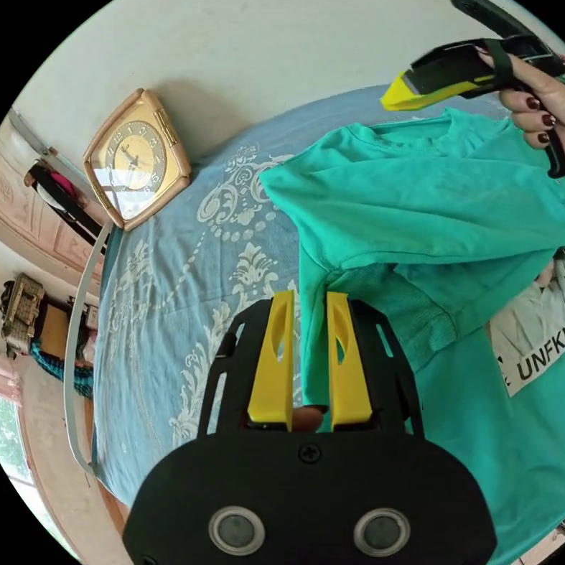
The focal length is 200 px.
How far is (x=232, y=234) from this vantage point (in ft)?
1.250

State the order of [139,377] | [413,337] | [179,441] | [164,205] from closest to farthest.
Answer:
[413,337] < [179,441] < [139,377] < [164,205]

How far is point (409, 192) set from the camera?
244mm

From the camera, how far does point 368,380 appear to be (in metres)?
0.065

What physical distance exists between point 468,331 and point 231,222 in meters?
0.421

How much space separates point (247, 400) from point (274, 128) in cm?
70.0

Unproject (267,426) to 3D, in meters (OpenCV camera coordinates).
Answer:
(-0.007, 0.049, 0.058)

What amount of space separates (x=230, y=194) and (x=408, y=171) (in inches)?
14.82

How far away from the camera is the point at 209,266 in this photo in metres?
0.372

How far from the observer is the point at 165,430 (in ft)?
0.888

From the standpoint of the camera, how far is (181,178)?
589 millimetres

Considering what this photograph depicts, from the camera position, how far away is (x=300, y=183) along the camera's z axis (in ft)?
1.049

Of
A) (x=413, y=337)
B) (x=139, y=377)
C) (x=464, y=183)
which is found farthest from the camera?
(x=139, y=377)

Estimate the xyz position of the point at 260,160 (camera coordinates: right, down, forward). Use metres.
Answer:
(-0.064, -0.309, 0.466)

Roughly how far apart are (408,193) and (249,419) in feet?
1.054

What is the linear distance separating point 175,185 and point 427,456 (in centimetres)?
79.8

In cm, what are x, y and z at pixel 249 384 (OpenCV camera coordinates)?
(-1.3, 3.8, 6.9)

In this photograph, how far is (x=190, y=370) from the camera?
296mm

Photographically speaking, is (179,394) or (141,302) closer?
(179,394)

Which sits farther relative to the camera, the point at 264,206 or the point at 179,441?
the point at 264,206

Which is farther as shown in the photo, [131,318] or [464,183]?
[131,318]

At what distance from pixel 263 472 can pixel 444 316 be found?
203 millimetres

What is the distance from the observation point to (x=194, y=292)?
36.2cm
